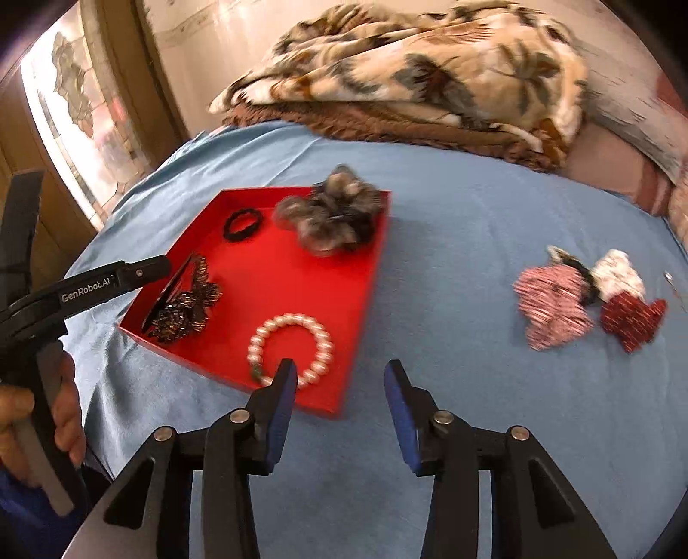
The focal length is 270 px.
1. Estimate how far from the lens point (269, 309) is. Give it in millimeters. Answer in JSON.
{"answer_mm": 237}
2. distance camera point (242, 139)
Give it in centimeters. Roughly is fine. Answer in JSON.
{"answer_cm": 50}
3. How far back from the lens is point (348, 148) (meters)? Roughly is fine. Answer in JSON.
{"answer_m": 0.44}
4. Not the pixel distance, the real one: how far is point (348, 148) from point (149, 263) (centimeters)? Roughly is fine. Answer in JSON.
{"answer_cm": 41}
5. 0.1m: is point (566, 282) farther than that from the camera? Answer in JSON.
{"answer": true}
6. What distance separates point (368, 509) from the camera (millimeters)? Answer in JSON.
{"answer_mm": 131}
